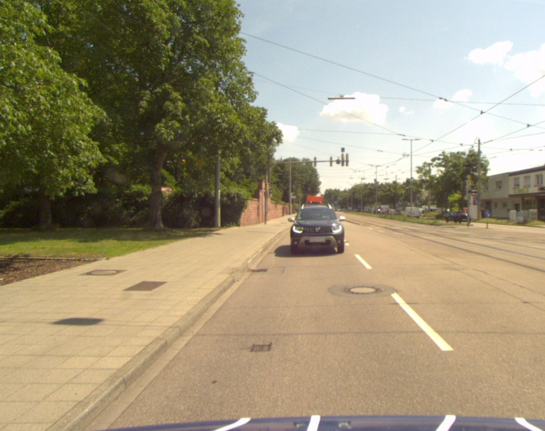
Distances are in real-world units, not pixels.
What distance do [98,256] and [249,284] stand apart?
18.8 ft

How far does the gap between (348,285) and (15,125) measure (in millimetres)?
7053

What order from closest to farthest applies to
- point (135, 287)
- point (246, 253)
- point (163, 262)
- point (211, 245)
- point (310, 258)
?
point (135, 287), point (163, 262), point (310, 258), point (246, 253), point (211, 245)

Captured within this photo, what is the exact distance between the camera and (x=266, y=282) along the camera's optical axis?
9.21m

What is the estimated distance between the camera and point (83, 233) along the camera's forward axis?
22.2 metres

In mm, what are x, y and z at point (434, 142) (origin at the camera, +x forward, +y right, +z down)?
(21348, 9140, -4070)

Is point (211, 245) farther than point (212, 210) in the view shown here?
No

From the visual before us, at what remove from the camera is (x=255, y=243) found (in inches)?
675

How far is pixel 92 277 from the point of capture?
9456 millimetres

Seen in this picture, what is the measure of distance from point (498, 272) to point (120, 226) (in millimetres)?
21858

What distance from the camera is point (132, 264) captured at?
1142 centimetres

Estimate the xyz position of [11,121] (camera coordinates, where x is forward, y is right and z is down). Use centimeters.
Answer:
(779, -463, -168)

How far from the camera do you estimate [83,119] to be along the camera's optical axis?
8.98m

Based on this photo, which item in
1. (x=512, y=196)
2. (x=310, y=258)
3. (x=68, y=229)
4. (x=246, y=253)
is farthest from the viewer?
(x=512, y=196)

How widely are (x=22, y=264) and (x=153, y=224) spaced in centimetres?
1012

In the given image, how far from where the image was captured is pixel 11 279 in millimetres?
9536

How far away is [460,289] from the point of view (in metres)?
7.82

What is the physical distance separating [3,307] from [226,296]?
11.5 feet

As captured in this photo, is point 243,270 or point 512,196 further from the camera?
point 512,196

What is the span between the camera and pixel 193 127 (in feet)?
56.7

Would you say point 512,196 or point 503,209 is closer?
point 512,196

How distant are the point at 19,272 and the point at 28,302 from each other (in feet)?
12.5

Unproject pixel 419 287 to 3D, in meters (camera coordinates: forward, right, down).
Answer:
(8.11, 3.14, 1.53)
